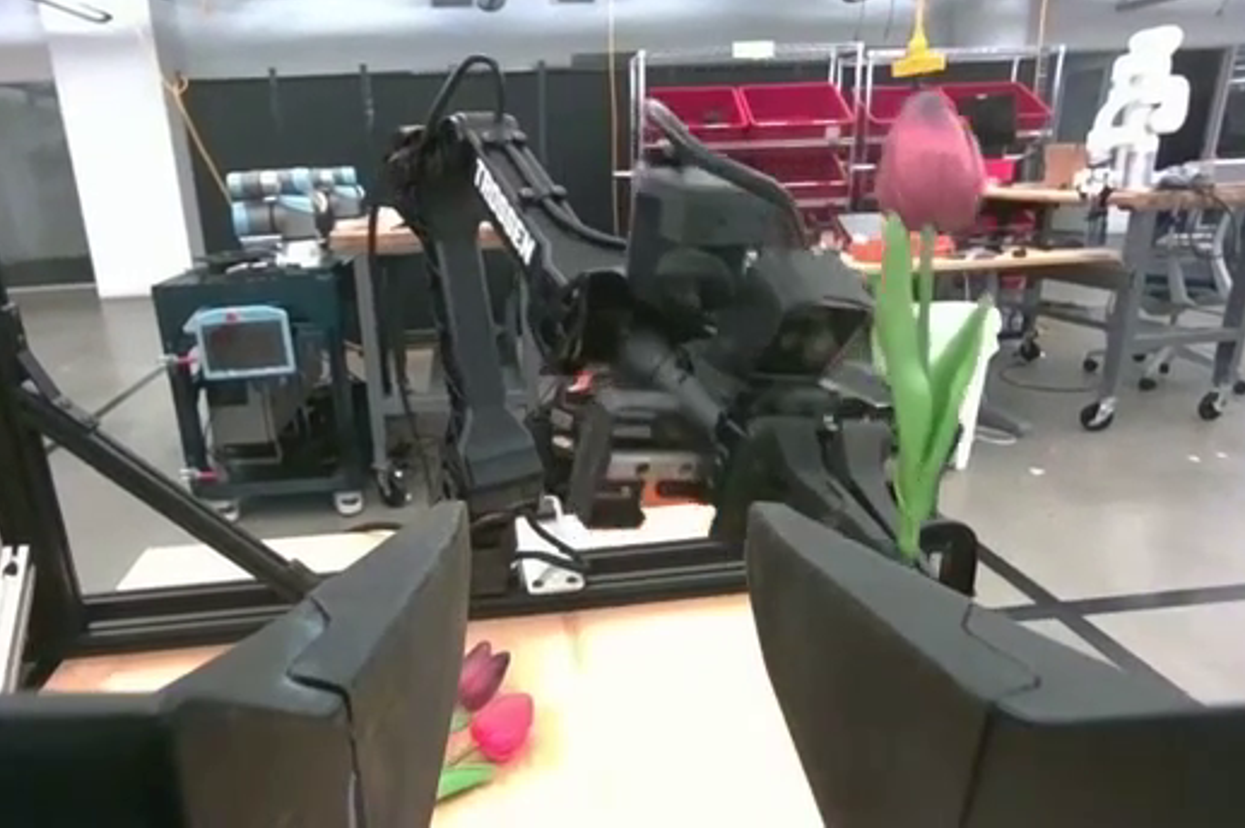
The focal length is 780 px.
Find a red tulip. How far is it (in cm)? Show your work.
Location: (499, 728)
Opposite edges: (479, 751), (530, 700)
Span in the image = √((530 - 479)² + (751 - 700)²) = 72 px
Physical span ≈ 4.7 cm
Depth = focal length · physical span / span in the image = 780 · 4.7 / 72 = 50.9 cm
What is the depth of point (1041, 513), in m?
2.542
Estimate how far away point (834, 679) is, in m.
0.080
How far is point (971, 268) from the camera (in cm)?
299.1
